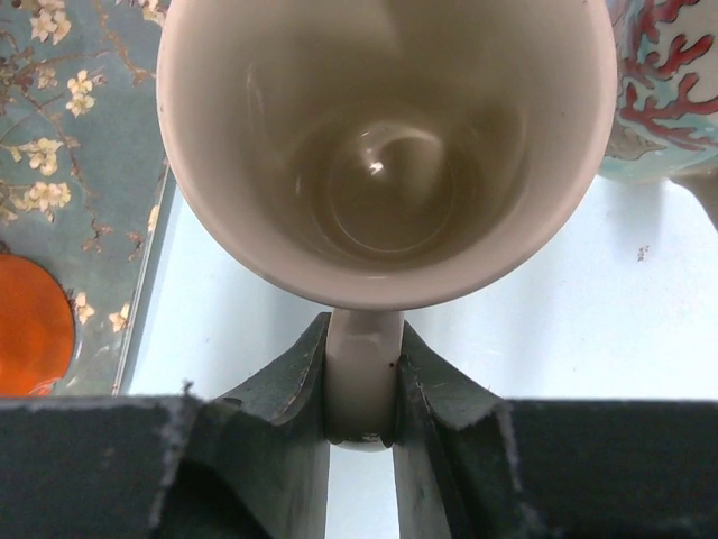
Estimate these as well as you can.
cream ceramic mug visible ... yes
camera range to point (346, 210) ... 161mm
